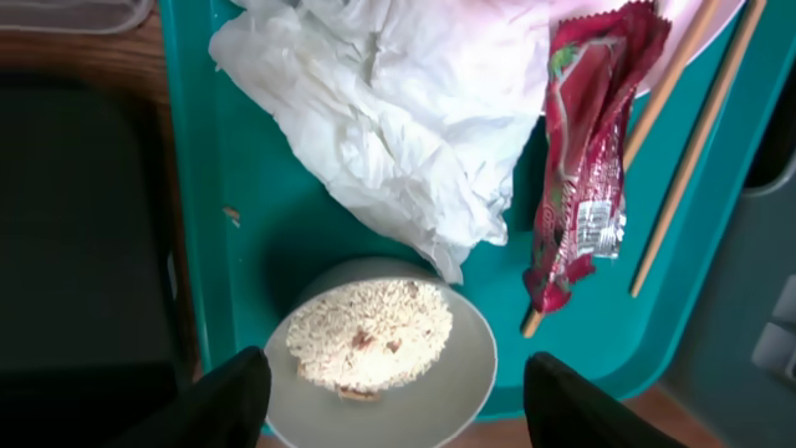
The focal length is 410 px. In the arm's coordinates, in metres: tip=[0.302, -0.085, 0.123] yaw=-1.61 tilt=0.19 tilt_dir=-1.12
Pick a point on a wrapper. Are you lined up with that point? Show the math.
Wrapper: pixel (578, 163)
Where the gripper would land: (359, 212)
Offset right in the image: about 0.092 m
Offset up in the image: about 0.030 m
Image right, in the arm's axes = (cos(yaw), sin(yaw)) = (cos(-1.61), sin(-1.61)) = (-0.039, -0.999)
Image up, in the arm's axes = (-sin(yaw), cos(yaw)) = (0.999, -0.039)
Move = offset right * image right + offset up * image up = 0.092 * (-0.039, -0.999) + 0.030 * (0.999, -0.039) = (0.026, -0.093) m
Goal = tip + move = (0.302, -0.085) + (0.026, -0.093) = (0.328, -0.178) m
Length of the move = sqrt(0.026^2 + (-0.093)^2) = 0.097 m
Lined up (within 0.02 m)? 0.097 >= 0.02, so no
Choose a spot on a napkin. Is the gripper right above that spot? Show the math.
Napkin: pixel (398, 113)
Where the gripper would land: (359, 212)
Offset right in the image: about 0.017 m
Offset up in the image: about 0.048 m
Image right, in the arm's axes = (cos(yaw), sin(yaw)) = (cos(-1.61), sin(-1.61)) = (-0.039, -0.999)
Image up, in the arm's axes = (-sin(yaw), cos(yaw)) = (0.999, -0.039)
Move = offset right * image right + offset up * image up = 0.017 * (-0.039, -0.999) + 0.048 * (0.999, -0.039) = (0.047, -0.019) m
Goal = tip + move = (0.302, -0.085) + (0.047, -0.019) = (0.349, -0.104) m
Length of the move = sqrt(0.047^2 + (-0.019)^2) = 0.051 m
Lined up (within 0.02 m)? 0.051 >= 0.02, so no
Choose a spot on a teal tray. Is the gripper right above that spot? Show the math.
Teal tray: pixel (205, 187)
Where the gripper would land: (359, 212)
Offset right in the image: about -0.072 m
Offset up in the image: about 0.014 m
Image right, in the arm's axes = (cos(yaw), sin(yaw)) = (cos(-1.61), sin(-1.61)) = (-0.039, -0.999)
Image up, in the arm's axes = (-sin(yaw), cos(yaw)) = (0.999, -0.039)
Move = offset right * image right + offset up * image up = -0.072 * (-0.039, -0.999) + 0.014 * (0.999, -0.039) = (0.017, 0.071) m
Goal = tip + move = (0.302, -0.085) + (0.017, 0.071) = (0.319, -0.014) m
Length of the move = sqrt(0.017^2 + 0.071^2) = 0.073 m
Lined up (within 0.02 m)? 0.073 >= 0.02, so no
